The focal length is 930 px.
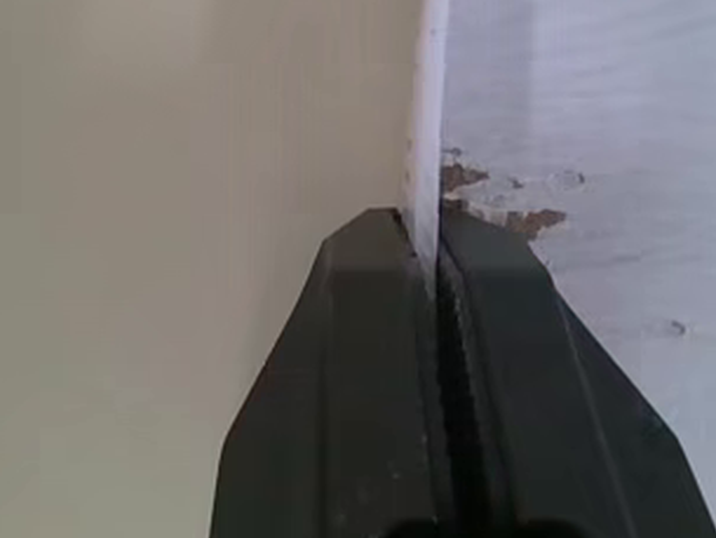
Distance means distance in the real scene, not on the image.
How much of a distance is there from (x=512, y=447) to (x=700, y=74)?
6.5 cm

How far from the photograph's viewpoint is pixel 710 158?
0.111 m

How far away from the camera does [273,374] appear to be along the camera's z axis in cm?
6.9

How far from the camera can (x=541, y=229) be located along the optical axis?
108 millimetres

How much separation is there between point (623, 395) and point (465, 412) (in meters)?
0.012

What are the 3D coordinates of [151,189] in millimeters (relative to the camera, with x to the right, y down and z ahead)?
(-24, -9, 107)

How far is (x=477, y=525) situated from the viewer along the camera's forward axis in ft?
0.212

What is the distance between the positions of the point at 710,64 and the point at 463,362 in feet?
0.198

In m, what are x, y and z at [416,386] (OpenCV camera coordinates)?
(0.004, 0.008, 0.068)

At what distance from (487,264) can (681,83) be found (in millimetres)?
46

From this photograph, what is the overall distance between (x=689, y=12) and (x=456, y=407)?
0.211 feet

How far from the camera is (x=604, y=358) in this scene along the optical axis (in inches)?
2.83

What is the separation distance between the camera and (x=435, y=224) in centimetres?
8.6

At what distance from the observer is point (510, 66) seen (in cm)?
10.3

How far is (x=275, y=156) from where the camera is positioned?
10.7 cm

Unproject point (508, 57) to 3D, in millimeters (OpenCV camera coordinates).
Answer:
(17, -24, 103)

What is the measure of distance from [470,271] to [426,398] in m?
0.014

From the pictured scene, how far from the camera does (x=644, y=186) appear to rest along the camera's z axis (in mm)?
110
